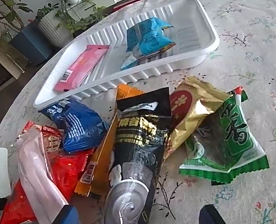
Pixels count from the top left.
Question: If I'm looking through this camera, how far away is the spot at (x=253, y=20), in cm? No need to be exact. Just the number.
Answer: 25

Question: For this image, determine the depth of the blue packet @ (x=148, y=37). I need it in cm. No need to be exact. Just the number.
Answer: 25

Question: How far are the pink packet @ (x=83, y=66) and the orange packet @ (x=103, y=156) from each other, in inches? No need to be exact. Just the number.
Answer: 8

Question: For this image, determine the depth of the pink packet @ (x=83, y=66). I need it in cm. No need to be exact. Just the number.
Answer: 33

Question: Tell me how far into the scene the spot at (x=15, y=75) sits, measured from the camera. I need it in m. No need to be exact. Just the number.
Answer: 2.66

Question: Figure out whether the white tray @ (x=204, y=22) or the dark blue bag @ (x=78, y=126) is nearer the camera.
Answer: dark blue bag

